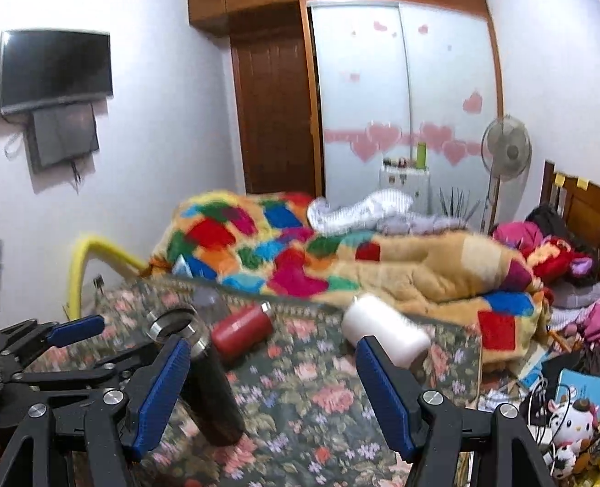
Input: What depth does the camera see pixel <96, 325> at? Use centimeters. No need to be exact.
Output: 19
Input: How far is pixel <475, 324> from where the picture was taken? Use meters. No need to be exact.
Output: 0.50
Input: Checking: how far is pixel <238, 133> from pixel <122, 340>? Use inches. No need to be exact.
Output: 109
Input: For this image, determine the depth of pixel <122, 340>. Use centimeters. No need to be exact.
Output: 50
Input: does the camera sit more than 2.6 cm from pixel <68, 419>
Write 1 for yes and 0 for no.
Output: 1
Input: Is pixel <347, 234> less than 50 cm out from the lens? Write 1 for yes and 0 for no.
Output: 0
